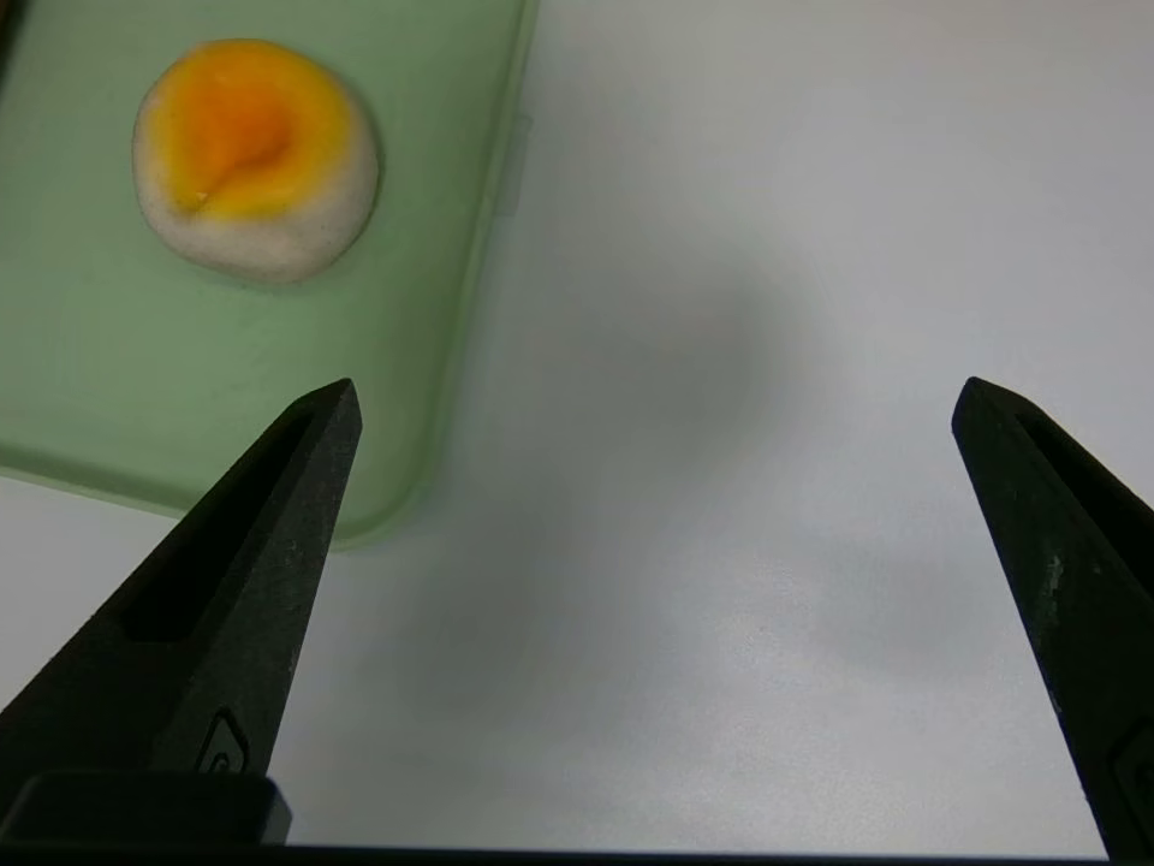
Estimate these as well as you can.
For my lab report, what is the width of the egg? (Unit: centimetres) Roughly is fine.
7

Compute the depth of the light green tray in camera coordinates. (Unit: centimetres) Roughly is fine.
25

What is the depth value of the egg? (Unit: centimetres) Roughly is fine.
21

